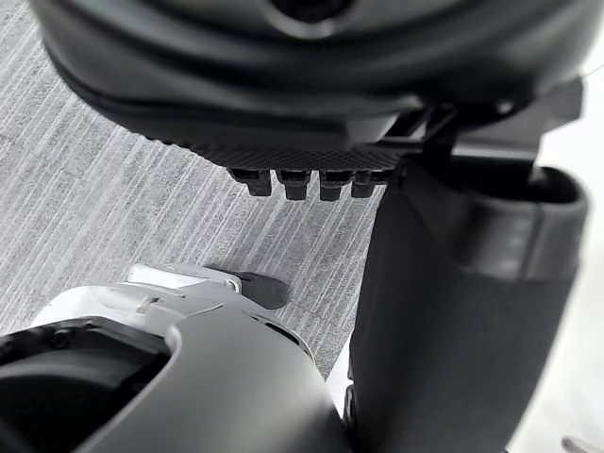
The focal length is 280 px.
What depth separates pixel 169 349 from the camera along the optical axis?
0.087m

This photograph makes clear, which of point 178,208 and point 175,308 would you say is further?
point 178,208

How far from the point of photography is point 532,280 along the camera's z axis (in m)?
0.041

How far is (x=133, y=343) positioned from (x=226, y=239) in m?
0.497

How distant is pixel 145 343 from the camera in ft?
0.360

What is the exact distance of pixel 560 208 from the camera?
0.040 meters

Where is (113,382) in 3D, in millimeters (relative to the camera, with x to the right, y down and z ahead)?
(-65, 46, 90)

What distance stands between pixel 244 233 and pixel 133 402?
532 millimetres

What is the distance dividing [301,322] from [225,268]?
0.647 ft

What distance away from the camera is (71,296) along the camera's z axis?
0.140 m

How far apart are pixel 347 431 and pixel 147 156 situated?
2.160 ft

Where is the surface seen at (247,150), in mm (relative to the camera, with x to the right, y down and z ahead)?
(-16, -21, 66)

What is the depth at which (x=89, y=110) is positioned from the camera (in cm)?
56.7

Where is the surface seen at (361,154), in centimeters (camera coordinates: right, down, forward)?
(1.1, -2.0, 6.5)

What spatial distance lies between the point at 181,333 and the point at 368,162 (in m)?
0.062

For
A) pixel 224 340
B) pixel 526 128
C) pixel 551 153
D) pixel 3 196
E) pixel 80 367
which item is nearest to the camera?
pixel 526 128

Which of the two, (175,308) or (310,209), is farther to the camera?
(310,209)

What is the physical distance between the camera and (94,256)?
55.6cm

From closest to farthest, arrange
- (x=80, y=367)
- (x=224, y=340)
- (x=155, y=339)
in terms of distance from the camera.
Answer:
(x=224, y=340), (x=80, y=367), (x=155, y=339)

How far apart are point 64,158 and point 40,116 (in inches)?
3.88

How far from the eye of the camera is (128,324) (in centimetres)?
12.4

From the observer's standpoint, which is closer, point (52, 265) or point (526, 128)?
point (526, 128)

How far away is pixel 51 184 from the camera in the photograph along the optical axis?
550 millimetres
